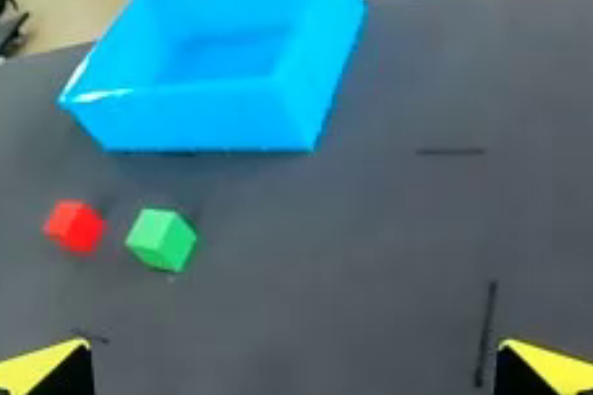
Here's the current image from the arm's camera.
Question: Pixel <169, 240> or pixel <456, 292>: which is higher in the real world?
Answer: Pixel <169, 240>.

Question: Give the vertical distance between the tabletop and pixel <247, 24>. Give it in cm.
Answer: About 1.6 centimetres.

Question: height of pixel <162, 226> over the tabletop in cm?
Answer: About 2.8 centimetres.

